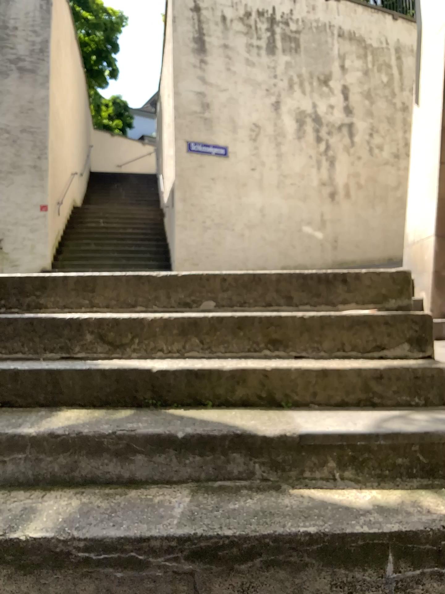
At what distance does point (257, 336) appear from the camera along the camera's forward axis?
205cm

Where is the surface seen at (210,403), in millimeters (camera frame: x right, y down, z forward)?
(-44, 385, 1780)

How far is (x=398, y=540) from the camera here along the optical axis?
1195mm

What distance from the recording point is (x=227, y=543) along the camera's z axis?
1.19 meters

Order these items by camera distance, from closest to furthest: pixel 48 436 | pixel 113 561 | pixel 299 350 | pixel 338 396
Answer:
1. pixel 113 561
2. pixel 48 436
3. pixel 338 396
4. pixel 299 350

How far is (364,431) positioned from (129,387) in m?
0.81

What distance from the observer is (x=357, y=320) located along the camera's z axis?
2.03 m

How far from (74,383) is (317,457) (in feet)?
2.87

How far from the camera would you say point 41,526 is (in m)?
1.24

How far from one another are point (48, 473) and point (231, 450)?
549mm

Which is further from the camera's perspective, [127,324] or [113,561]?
[127,324]

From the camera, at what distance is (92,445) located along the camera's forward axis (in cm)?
149

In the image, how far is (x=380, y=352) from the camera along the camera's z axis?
79.5 inches

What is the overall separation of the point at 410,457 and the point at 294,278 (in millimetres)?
1008

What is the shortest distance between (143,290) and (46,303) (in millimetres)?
454

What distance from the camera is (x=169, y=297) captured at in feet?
7.62

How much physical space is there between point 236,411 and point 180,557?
1.92 ft

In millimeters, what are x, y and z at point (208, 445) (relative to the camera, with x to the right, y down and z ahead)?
(-44, 446, 1490)

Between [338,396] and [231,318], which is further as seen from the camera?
[231,318]

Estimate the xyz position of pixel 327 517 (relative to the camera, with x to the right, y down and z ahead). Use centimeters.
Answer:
(26, 55, 125)

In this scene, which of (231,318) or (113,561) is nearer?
(113,561)

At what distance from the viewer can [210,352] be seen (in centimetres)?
203

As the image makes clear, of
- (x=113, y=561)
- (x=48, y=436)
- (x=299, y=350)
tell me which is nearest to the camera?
(x=113, y=561)
